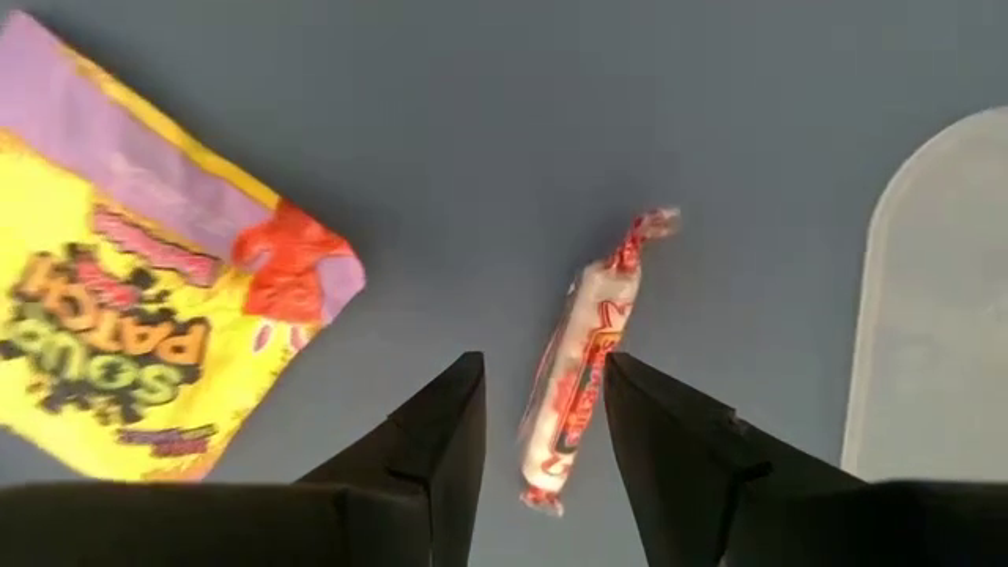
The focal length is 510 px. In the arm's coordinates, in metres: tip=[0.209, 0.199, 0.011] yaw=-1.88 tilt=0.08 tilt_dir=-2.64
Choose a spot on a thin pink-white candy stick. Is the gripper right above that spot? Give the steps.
Thin pink-white candy stick: pixel (575, 378)
Spot straight below the gripper: (549, 353)
Gap right in the picture: about 0.006 m
Gap up in the picture: about -0.006 m
Picture right, in the arm's axes = (cos(yaw), sin(yaw)) = (cos(-1.88), sin(-1.88)) = (-0.304, -0.953)
Picture up, in the arm's axes = (-sin(yaw), cos(yaw)) = (0.953, -0.304)
Move = gap right * picture right + gap up * picture up = 0.006 * (-0.304, -0.953) + (-0.006) * (0.953, -0.304) = (-0.008, -0.004) m
Target = tip + move = (0.209, 0.199) + (-0.008, -0.004) = (0.201, 0.195) m
Length of the move = sqrt((-0.008)^2 + (-0.004)^2) = 0.009 m
Lined up (within 0.02 m)? 0.009 < 0.02, so yes
